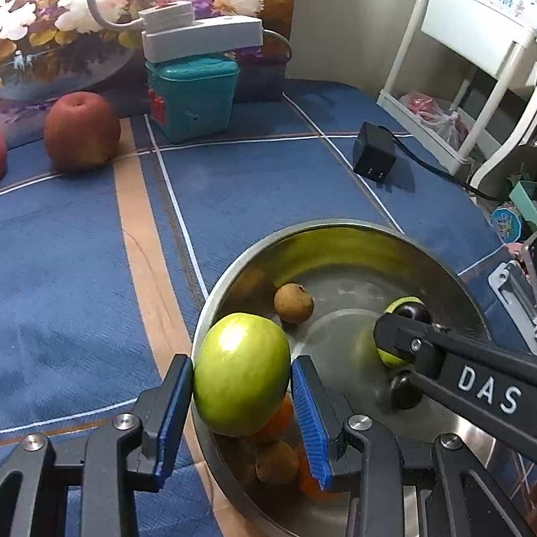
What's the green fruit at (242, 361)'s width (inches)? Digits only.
1.5
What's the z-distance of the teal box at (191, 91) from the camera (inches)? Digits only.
10.0
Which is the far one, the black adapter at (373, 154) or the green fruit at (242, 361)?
black adapter
